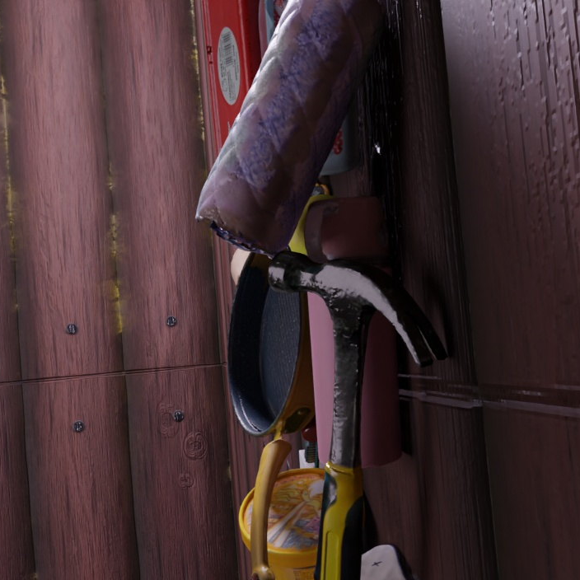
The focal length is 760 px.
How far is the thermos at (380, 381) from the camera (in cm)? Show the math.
Edge pixels: (345, 197), (362, 467)
Actual size across the view ≈ 20.2 cm
Apparent size = √((362 - 345)² + (467 - 197)²) = 271 px
Distance = focal length · actual size / apparent size = 760 · 20.2 / 271 = 56.6 cm
